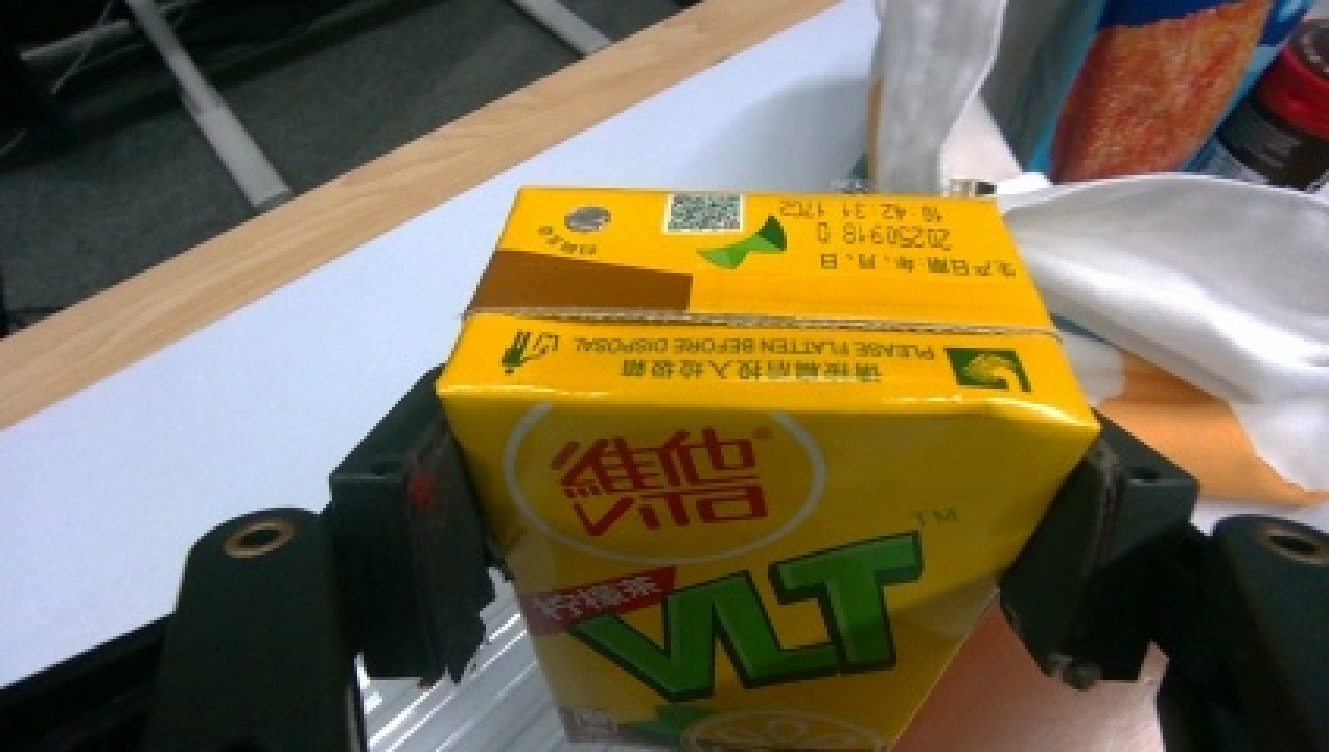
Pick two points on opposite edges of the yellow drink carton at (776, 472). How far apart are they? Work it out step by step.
Actual size ≈ 6.7 cm
Opposite edges: (469, 463), (1064, 482)
Size in pixels = sqrt((1064 - 469)^2 + (482 - 463)^2) = 595 px
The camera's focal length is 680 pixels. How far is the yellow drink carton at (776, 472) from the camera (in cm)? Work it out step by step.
Depth = focal length * actual size / size in pixels = 680 * 6.7 / 595 = 7.7 cm
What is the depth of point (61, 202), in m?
1.272
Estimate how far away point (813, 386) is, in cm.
7.2
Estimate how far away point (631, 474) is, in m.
0.078
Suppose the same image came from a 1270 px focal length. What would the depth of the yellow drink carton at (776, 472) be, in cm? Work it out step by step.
Depth = focal length * actual size / size in pixels = 1270 * 6.7 / 595 = 14.3 cm
